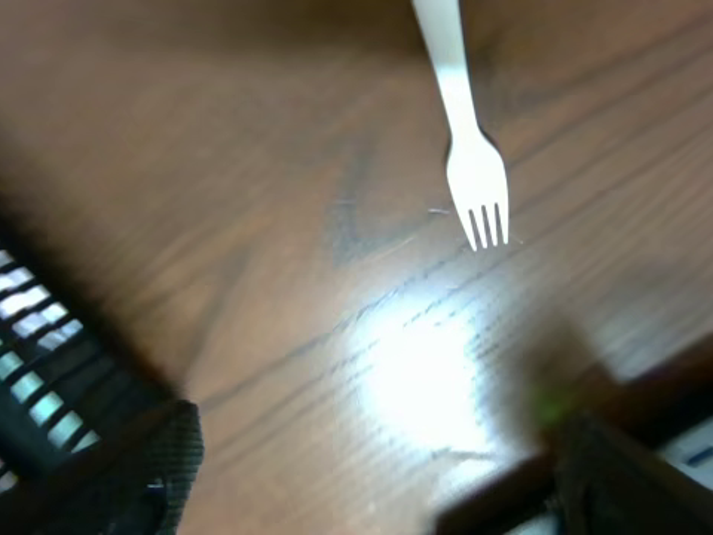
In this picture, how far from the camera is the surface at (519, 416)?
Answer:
0.257 m
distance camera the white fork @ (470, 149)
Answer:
0.225 m
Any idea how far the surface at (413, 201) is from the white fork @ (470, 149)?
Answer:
0.036 m
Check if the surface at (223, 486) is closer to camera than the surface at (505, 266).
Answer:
No
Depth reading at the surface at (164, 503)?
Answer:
0.088 m
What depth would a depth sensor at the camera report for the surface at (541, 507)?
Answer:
0.257 m
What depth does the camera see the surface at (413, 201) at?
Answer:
0.235 m
